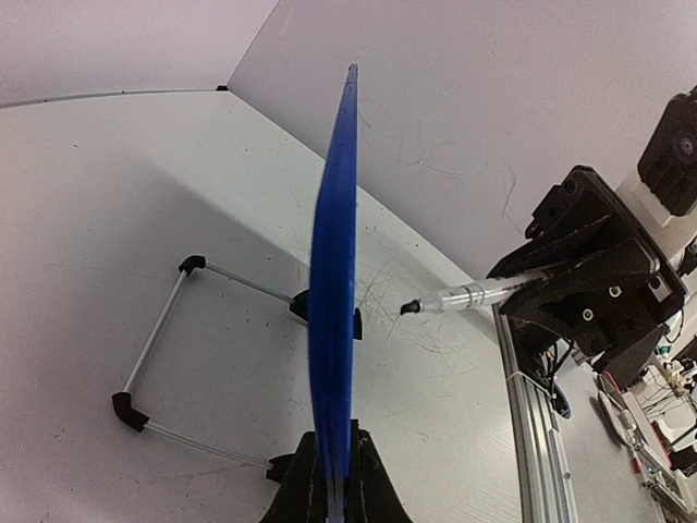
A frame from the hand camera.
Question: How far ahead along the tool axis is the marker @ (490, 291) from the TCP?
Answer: Approx. 5.2 cm.

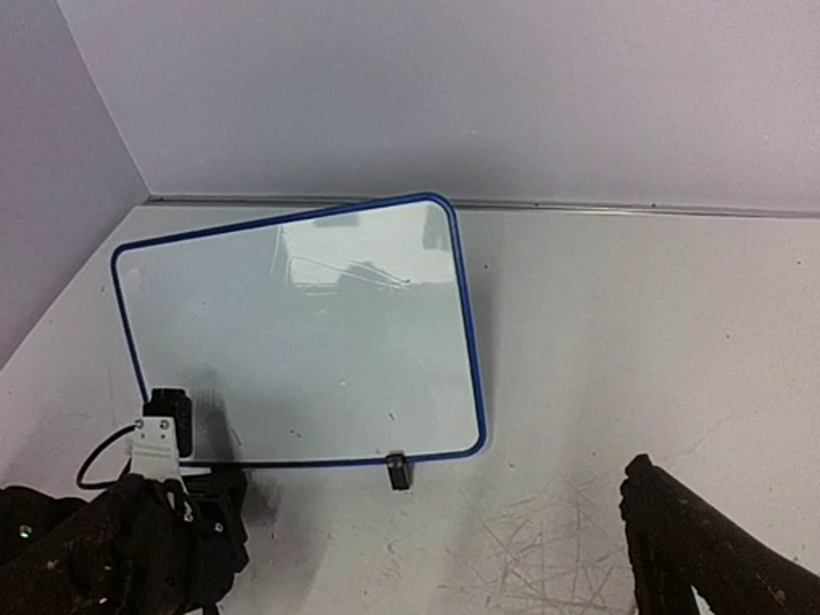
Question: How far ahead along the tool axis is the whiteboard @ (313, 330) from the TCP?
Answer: Approx. 28.1 cm.

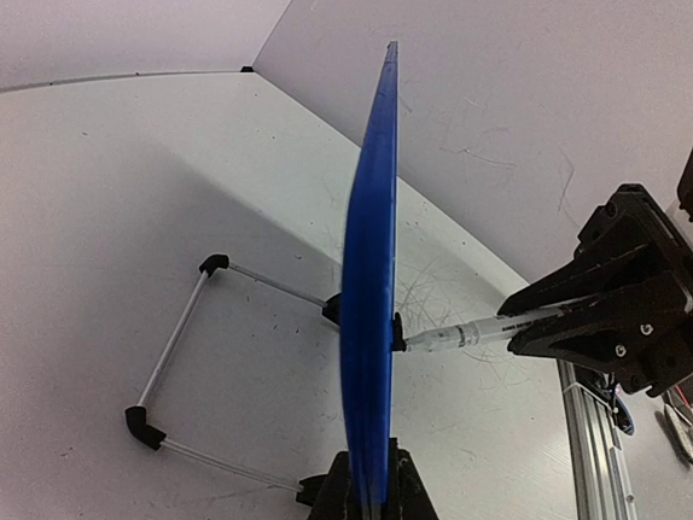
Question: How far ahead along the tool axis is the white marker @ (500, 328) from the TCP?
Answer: Approx. 6.7 cm.

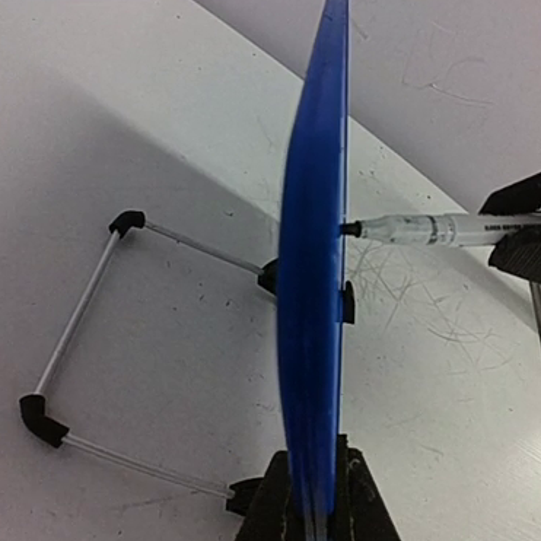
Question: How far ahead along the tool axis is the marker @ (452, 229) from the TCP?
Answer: Approx. 6.5 cm.

